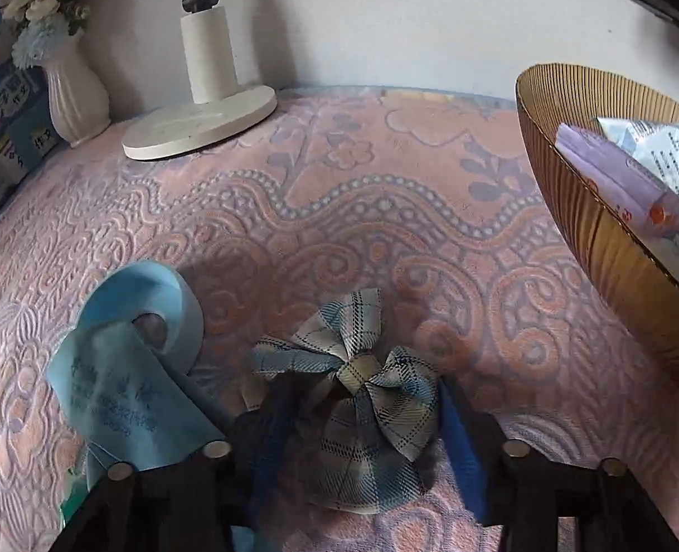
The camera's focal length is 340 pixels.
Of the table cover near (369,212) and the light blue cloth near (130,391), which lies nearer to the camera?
light blue cloth
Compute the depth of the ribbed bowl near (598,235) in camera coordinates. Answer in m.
0.083
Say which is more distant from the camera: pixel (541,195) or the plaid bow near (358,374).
pixel (541,195)
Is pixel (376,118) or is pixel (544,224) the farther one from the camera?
pixel (376,118)
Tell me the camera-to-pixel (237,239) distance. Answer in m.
0.180
